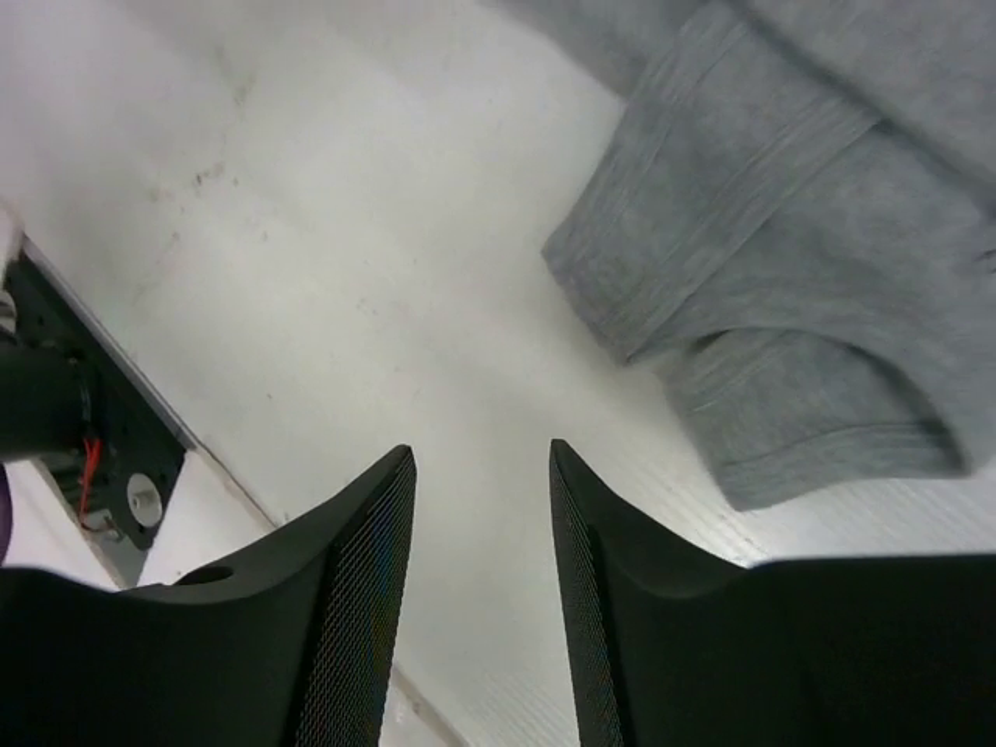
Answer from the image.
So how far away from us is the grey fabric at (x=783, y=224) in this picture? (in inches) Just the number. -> 6.1
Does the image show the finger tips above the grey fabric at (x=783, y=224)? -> nope
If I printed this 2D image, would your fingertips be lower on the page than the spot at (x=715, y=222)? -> yep
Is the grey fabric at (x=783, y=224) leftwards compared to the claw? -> nope
